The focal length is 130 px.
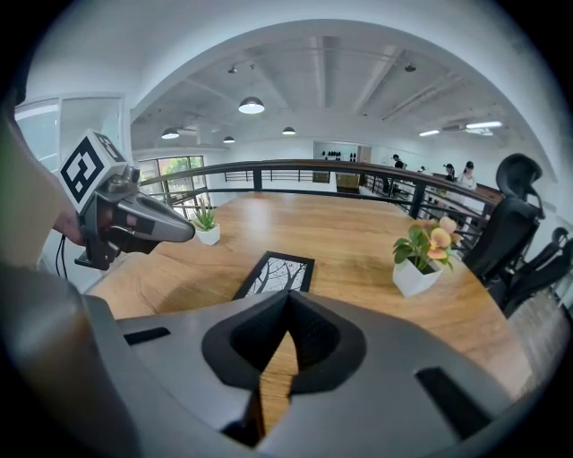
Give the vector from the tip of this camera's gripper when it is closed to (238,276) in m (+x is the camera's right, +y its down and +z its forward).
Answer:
(-0.090, 0.048, 0.143)

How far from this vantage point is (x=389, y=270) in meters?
0.254

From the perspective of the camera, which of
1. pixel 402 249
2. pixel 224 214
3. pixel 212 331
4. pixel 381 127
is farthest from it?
pixel 381 127

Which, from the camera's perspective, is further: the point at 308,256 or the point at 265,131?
the point at 265,131

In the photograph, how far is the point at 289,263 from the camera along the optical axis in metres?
0.277

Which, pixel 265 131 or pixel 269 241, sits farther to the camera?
pixel 265 131

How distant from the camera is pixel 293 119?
14.771 ft

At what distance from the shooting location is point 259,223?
469 mm

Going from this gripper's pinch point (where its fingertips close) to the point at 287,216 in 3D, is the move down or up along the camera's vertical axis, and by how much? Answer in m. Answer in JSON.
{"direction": "up", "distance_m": 0.087}

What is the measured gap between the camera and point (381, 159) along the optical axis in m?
4.787

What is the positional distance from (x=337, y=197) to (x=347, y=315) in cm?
82.6

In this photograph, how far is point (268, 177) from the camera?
6.175m

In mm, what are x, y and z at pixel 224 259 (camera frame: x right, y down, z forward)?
(-148, 80, 293)

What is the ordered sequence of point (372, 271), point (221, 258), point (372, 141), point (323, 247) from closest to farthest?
point (372, 271)
point (221, 258)
point (323, 247)
point (372, 141)

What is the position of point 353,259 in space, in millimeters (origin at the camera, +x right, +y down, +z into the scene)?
(153, 80, 293)

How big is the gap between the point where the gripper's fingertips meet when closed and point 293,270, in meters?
0.157

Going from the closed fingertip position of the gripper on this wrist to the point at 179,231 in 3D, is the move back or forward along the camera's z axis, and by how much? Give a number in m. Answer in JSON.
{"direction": "forward", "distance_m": 0.035}

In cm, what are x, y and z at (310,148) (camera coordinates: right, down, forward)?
(96.6, -334.4, 530.4)

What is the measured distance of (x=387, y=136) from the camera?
13.656 feet

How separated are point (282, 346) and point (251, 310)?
125mm

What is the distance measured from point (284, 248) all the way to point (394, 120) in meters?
6.620

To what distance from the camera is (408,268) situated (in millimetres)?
182

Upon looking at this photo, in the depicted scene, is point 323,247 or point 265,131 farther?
point 265,131

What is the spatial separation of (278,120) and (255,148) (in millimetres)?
1548

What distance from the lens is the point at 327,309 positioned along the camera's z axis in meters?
0.074

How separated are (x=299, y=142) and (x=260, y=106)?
11.731 feet

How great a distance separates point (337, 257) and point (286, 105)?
5476mm
